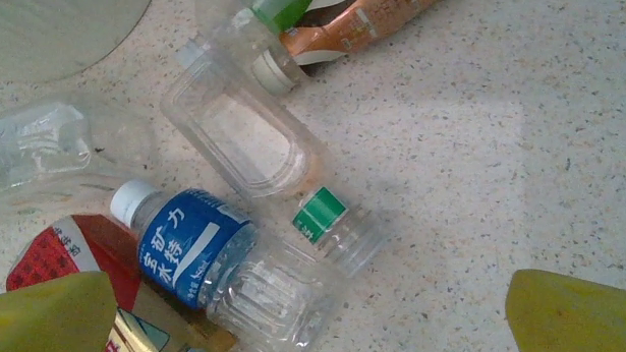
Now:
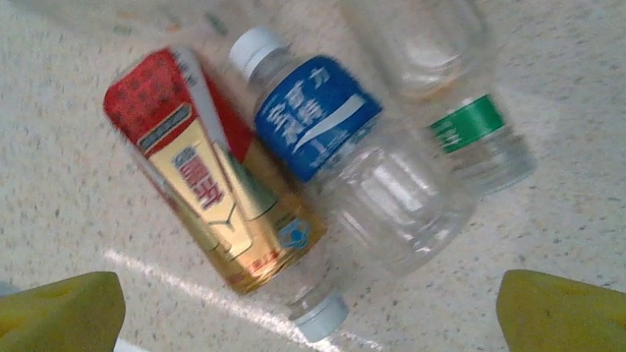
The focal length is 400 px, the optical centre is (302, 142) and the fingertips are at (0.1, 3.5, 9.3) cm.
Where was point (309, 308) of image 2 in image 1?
out of view
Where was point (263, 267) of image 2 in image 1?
out of view
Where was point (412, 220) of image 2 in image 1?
[283, 322]
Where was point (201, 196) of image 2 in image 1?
out of view
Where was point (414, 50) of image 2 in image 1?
[257, 163]
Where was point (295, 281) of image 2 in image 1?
out of view
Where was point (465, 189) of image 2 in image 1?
[338, 271]
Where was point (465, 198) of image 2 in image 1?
[335, 282]
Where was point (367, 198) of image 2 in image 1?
[242, 314]
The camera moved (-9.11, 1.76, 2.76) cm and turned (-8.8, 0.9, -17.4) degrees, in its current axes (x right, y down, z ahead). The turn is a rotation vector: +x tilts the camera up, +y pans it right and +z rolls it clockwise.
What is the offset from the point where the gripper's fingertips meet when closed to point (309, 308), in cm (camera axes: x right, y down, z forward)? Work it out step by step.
Match in image 1: out of view, so can't triangulate
Depth ≈ 21.6 cm
Right of the camera = (x - centre x) * depth / focal length = (309 - 302) * 21.6 / 400 = 0.4 cm
Down from the camera = (y - centre y) * depth / focal length = (308 - 142) * 21.6 / 400 = 9.0 cm
Offset = (right, down, depth) - fingertips = (0.4, 9.0, 21.6) - (0.1, 3.5, 9.3) = (0.3, 5.5, 12.3) cm
Would closing now pinch that exact spot? no
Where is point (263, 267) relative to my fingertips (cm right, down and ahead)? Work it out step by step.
Match in image 1: out of view, so can't triangulate
Depth ≈ 20.1 cm
Right of the camera = (x - centre x) * depth / focal length = (263 - 302) * 20.1 / 400 = -2.0 cm
Down from the camera = (y - centre y) * depth / focal length = (267 - 142) * 20.1 / 400 = 6.3 cm
Offset = (right, down, depth) - fingertips = (-2.0, 6.3, 20.1) - (0.1, 3.5, 9.3) = (-2.1, 2.8, 10.8) cm
Would closing now pinch that exact spot? no
